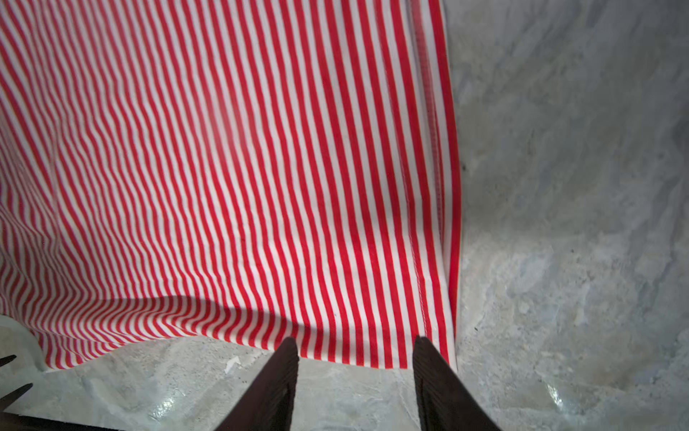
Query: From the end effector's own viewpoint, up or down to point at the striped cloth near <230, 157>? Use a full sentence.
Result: In the gripper's camera frame, the direction toward the striped cloth near <230, 157> is up.
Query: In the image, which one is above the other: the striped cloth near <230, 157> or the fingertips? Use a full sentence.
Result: In the image, the striped cloth near <230, 157> is above the fingertips.
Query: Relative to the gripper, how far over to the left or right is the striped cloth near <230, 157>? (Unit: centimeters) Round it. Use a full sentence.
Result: Centering the tool tip on the striped cloth near <230, 157> calls for a sideways translation of 8 centimeters to the left.
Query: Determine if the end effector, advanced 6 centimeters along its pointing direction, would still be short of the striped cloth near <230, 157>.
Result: Yes.
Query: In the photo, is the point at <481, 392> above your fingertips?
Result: No.
